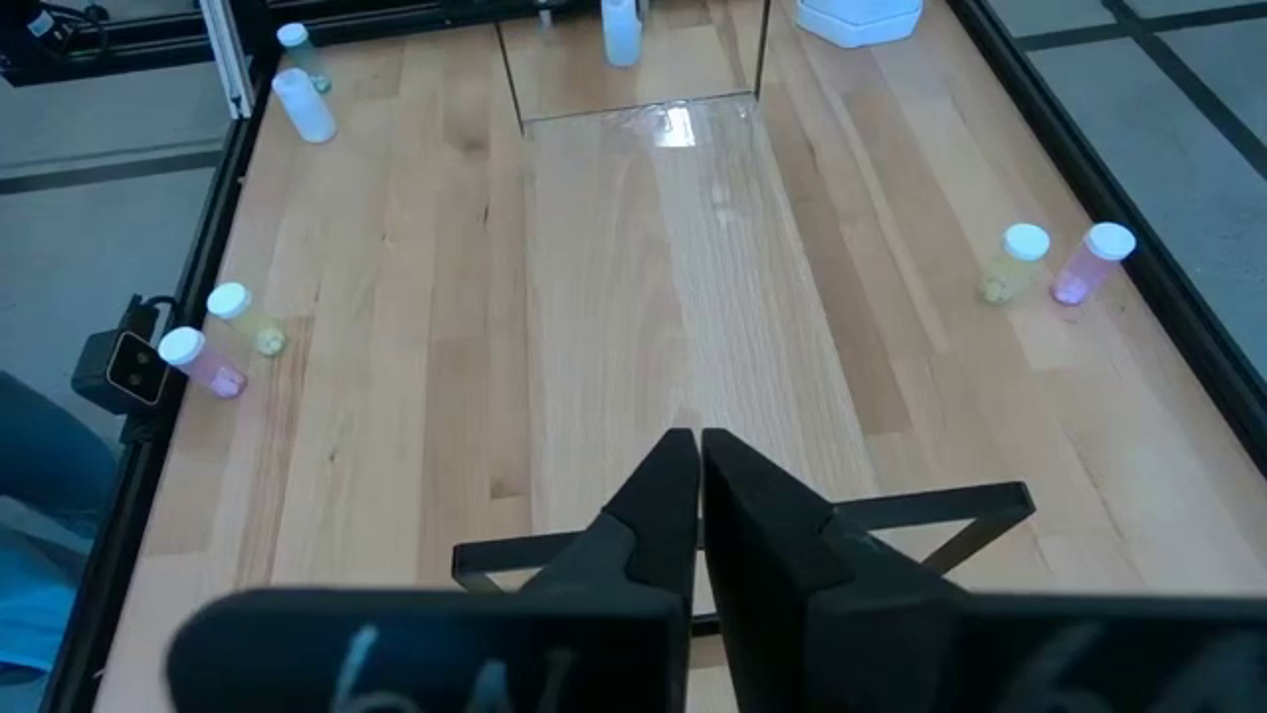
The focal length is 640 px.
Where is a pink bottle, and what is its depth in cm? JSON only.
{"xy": [187, 353], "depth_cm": 42.7}
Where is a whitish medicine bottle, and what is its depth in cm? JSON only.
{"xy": [1010, 274], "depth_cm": 44.3}
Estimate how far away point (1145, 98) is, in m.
1.735
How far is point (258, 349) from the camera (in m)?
0.493
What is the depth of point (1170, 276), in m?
0.447
